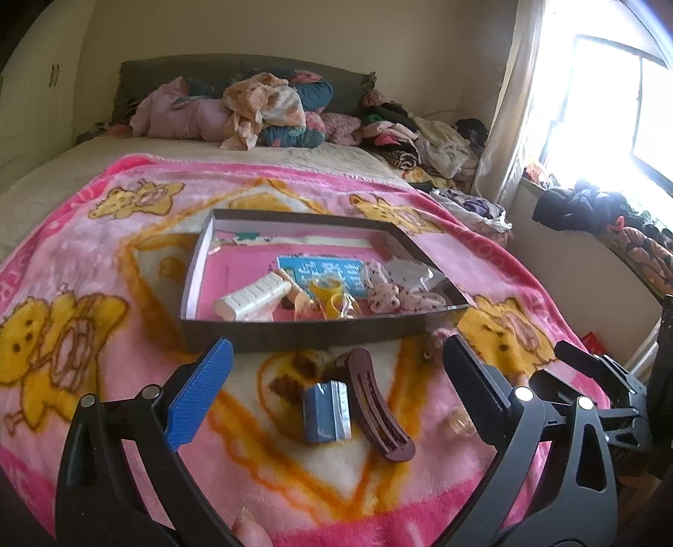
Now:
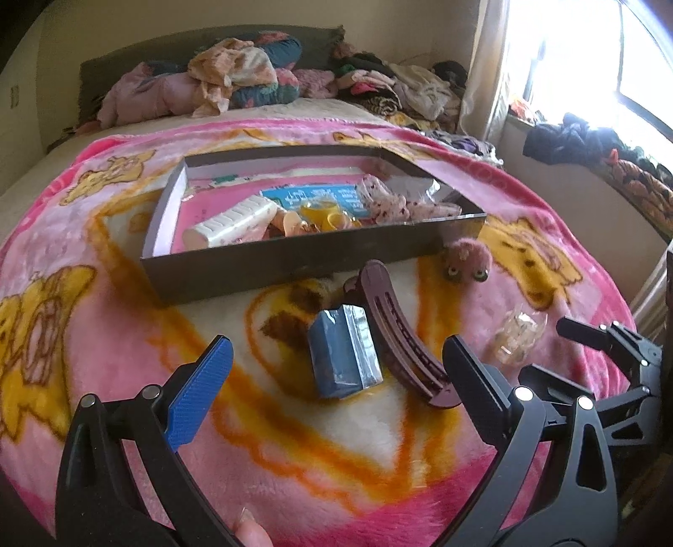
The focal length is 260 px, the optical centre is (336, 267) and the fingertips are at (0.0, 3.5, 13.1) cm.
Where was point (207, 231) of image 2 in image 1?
[234, 305]
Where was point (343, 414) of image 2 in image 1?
[320, 454]
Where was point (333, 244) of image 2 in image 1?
[331, 328]
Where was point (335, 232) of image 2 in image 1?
[335, 320]
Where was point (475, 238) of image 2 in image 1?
[453, 327]
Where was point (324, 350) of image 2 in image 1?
[313, 409]
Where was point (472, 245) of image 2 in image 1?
[447, 335]
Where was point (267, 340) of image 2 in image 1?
[272, 395]
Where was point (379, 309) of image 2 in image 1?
[359, 383]
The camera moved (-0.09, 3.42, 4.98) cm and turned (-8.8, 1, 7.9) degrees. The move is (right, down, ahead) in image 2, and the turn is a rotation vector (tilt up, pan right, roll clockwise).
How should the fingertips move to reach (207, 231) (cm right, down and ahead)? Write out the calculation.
Match in image 1: (234, 305)
Lens distortion: too large to triangulate
Depth ≈ 14.6 cm
Right of the camera ≈ -8.0 cm
Down from the camera ≈ -2.2 cm
Offset = (right, down, depth) − fingertips = (-8.0, -2.2, 14.6) − (0.0, 3.5, 13.1) = (-8.0, -5.7, 1.5) cm
Between the fingers? no
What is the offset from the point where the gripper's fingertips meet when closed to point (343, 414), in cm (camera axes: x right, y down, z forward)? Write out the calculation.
Match in image 1: (320, 454)
Lens distortion: too large to triangulate
Depth ≈ 12.1 cm
Right of the camera ≈ 0.4 cm
Down from the camera ≈ 7.7 cm
Offset = (right, down, depth) − fingertips = (0.4, 7.7, 12.1) − (0.0, 3.5, 13.1) = (0.4, 4.2, -1.0) cm
Between the fingers? no
